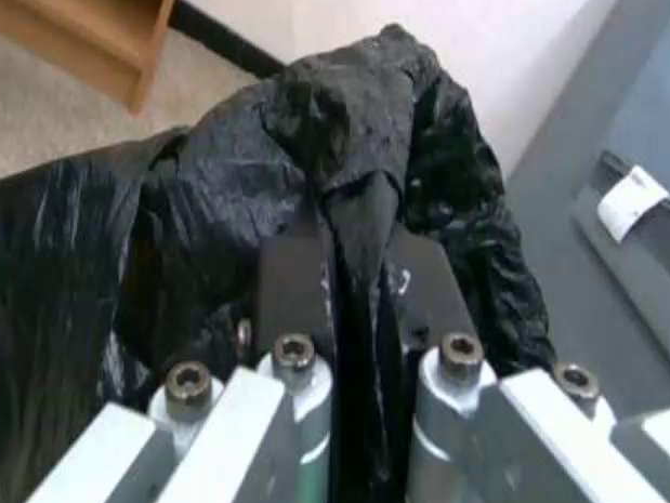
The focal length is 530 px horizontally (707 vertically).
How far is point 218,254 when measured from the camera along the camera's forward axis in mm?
119

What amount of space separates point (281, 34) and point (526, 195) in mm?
614

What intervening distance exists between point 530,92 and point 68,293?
126.1 centimetres

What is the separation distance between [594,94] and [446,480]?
4.004 feet

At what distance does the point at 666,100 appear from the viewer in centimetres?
108.0

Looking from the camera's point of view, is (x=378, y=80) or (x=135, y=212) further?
(x=378, y=80)

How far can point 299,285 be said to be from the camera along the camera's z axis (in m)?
0.10

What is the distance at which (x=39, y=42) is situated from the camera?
0.72 metres

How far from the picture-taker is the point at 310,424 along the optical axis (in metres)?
0.09

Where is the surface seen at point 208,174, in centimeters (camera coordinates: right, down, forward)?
(-3.0, -1.4, 12.2)

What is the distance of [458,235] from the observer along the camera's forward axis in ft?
0.52

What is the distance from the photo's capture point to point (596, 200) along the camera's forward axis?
1.01 meters

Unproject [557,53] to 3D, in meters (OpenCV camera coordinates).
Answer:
(0.494, -0.332, 1.211)

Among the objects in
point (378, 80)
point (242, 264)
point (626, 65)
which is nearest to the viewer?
point (242, 264)

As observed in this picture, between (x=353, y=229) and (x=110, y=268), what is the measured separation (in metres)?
0.06

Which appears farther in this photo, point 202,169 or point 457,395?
point 202,169

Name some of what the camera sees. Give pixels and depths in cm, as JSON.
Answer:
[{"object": "bin", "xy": [262, 167], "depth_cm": 12.5}]

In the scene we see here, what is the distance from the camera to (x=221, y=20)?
1.06 m
